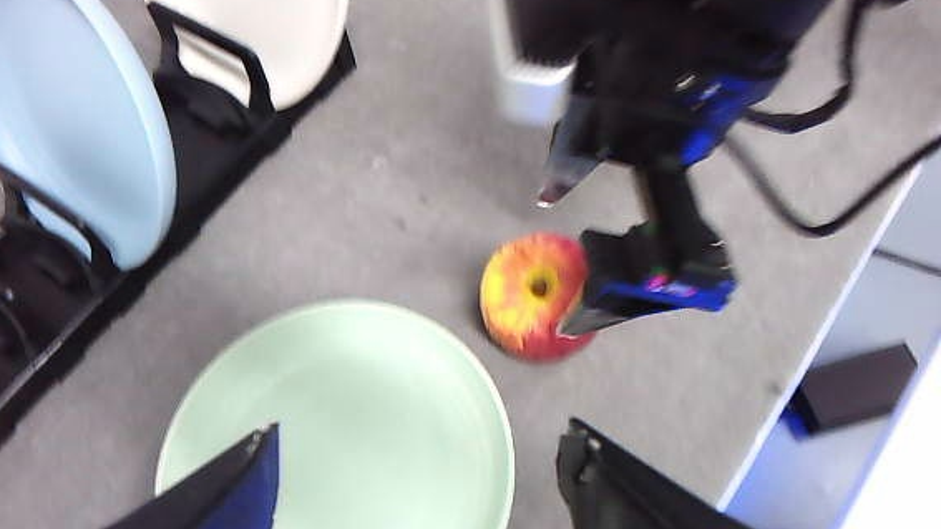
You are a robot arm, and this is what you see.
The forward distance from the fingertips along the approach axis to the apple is 27.8 centimetres.
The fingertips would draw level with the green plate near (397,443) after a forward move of 27.2 centimetres.
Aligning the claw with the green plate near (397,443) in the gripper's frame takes 1.5 centimetres left and 16.7 centimetres down.
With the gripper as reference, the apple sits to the right.
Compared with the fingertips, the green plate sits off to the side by 1.5 centimetres left.
